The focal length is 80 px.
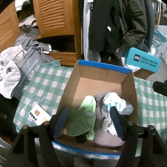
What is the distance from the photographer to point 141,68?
495mm

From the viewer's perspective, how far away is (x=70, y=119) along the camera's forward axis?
25.2 centimetres

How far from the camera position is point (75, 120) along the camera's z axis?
0.24 m

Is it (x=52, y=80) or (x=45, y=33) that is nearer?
(x=52, y=80)

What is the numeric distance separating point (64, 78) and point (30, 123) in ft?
0.93

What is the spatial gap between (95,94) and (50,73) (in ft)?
0.92

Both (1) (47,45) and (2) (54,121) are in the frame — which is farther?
(1) (47,45)

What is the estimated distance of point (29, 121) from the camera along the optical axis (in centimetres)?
27.5

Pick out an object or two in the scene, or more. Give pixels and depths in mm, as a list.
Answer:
- mauve-grey garment (105, 139): 204 mm
- green checked cloth (43, 87): 384 mm
- white phone (39, 116): 291 mm
- glittery green cloth (79, 123): 228 mm
- pale green cloth (90, 106): 299 mm
- teal box (143, 61): 459 mm

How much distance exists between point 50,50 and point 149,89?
99.1 centimetres

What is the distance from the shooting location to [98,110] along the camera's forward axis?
0.27m

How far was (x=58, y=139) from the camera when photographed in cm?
20.2

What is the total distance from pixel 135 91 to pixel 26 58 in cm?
57.3

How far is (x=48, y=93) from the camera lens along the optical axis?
367mm

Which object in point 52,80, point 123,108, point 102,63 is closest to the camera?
point 123,108

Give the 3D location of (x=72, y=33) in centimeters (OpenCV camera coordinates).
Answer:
(-10.0, -43.1, 58.2)

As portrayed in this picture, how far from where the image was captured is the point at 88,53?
0.70m

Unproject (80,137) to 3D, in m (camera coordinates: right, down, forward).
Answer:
(-0.015, 0.187, 0.230)
